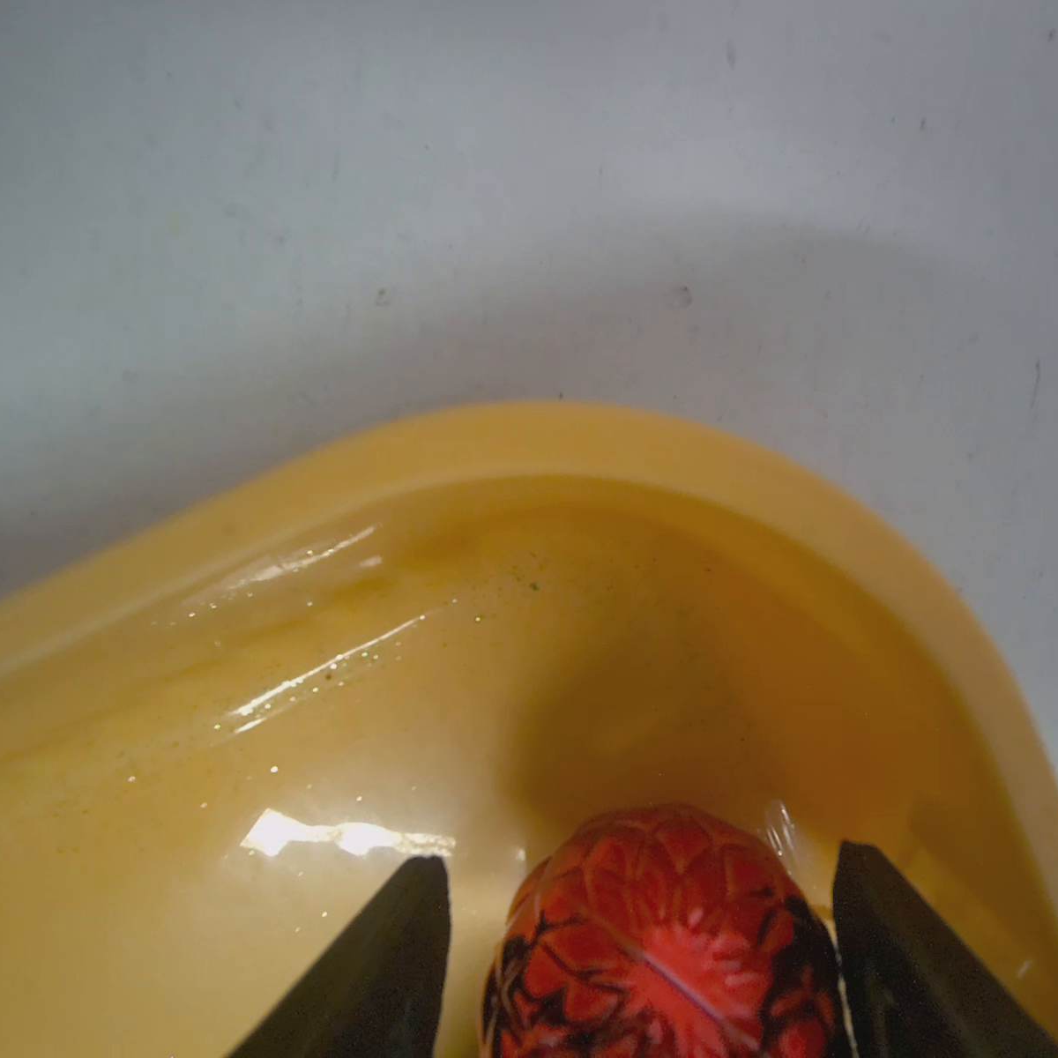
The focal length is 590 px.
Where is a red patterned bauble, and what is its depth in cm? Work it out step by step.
Location: (663, 936)
Endpoints: (507, 931), (828, 931)
Apparent size = 828 - 507 = 321 px
Real size ≈ 4.3 cm
Depth = focal length * real size / apparent size = 590 * 4.3 / 321 = 7.9 cm
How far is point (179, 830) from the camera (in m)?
0.114
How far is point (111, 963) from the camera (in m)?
0.117
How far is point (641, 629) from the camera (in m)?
0.113
